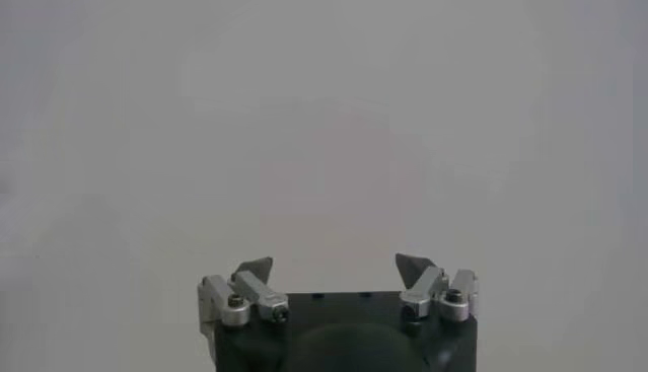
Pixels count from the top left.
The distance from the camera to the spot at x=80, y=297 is 0.51 metres.
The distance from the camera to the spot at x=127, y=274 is 0.50 metres.
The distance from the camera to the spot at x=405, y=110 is 0.48 metres.
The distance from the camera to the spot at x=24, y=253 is 0.52 metres.
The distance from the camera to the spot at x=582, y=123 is 0.42 metres.
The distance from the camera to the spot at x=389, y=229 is 0.45 metres.
